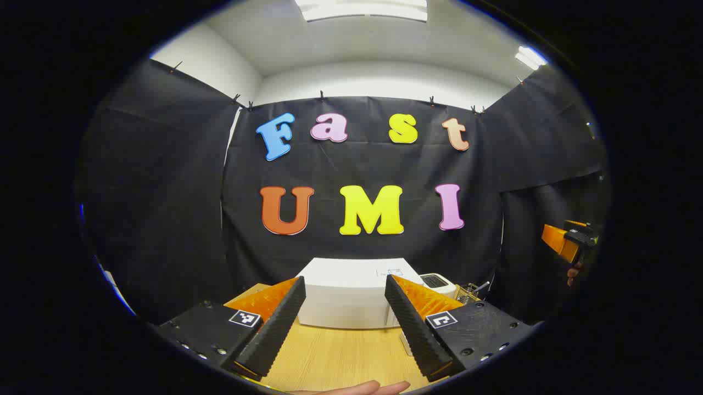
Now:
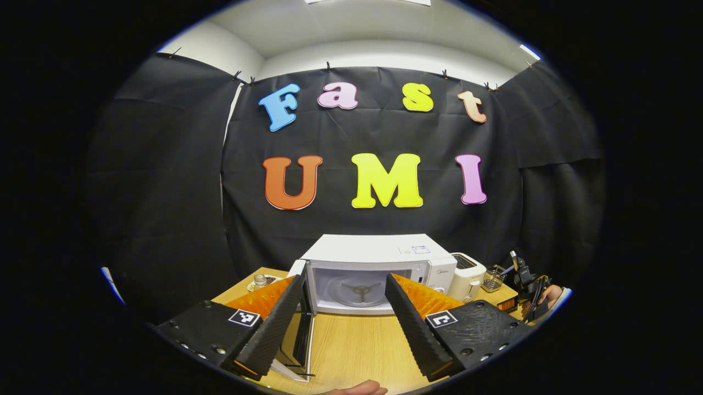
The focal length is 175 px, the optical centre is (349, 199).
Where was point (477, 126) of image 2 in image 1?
[459, 154]
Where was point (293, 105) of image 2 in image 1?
[288, 136]
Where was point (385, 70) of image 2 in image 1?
[374, 100]
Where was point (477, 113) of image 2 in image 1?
[460, 141]
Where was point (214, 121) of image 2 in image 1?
[214, 145]
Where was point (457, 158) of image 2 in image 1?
[437, 188]
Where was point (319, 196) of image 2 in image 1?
[310, 223]
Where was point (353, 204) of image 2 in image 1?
[341, 231]
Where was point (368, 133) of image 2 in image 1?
[355, 165]
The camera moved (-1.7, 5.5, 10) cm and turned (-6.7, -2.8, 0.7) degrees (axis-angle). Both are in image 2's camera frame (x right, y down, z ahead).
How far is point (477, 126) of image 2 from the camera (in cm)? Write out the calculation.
In image 1: (459, 154)
Lens distortion: too large to triangulate
Estimated depth ≈ 73.0 cm
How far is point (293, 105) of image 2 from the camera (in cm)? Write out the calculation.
In image 1: (288, 136)
Lens distortion: too large to triangulate
Estimated depth ≈ 81.4 cm
